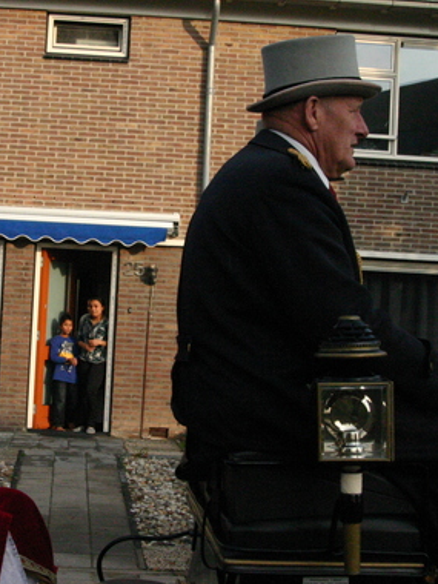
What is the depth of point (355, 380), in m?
2.299
